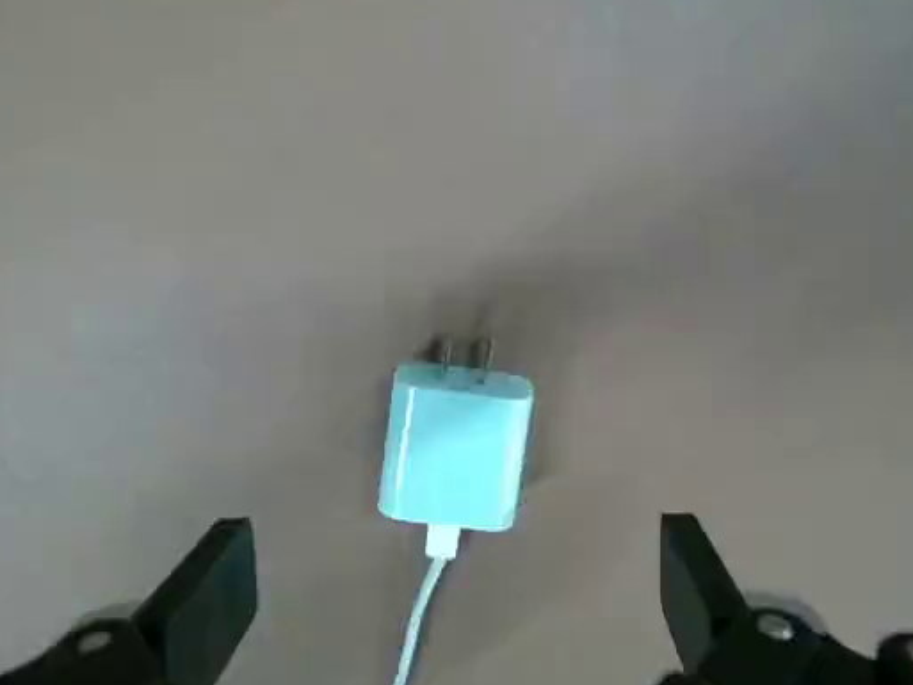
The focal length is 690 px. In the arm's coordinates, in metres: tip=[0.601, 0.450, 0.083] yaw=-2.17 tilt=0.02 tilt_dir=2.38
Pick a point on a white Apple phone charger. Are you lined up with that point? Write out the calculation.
White Apple phone charger: at (458, 443)
Going straight down, the gripper lands at: (473, 440)
Offset right in the image: about -0.004 m
Offset up in the image: about -0.001 m
Image right, in the arm's axes = (cos(yaw), sin(yaw)) = (cos(-2.17), sin(-2.17)) = (-0.564, -0.826)
Image up, in the arm's axes = (-sin(yaw), cos(yaw)) = (0.826, -0.564)
Move = offset right * image right + offset up * image up = -0.004 * (-0.564, -0.826) + (-0.001) * (0.826, -0.564) = (0.001, 0.004) m
Goal = tip + move = (0.601, 0.450) + (0.001, 0.004) = (0.602, 0.454) m
Length of the move = sqrt(0.001^2 + 0.004^2) = 0.004 m
Lined up (within 0.02 m)? 0.004 < 0.02, so yes
